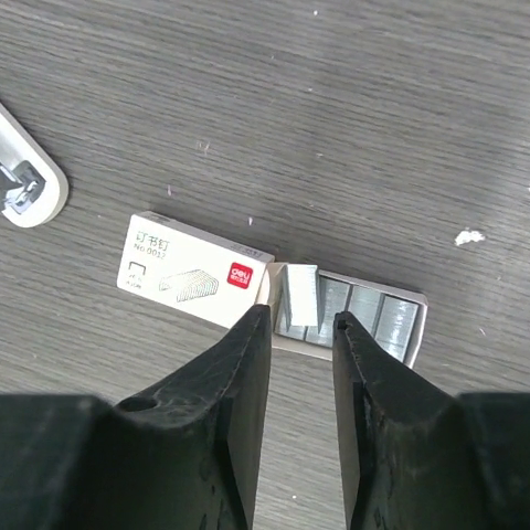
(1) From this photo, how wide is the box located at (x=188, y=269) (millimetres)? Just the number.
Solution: 31
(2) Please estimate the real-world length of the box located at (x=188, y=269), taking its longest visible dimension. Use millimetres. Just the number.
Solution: 53
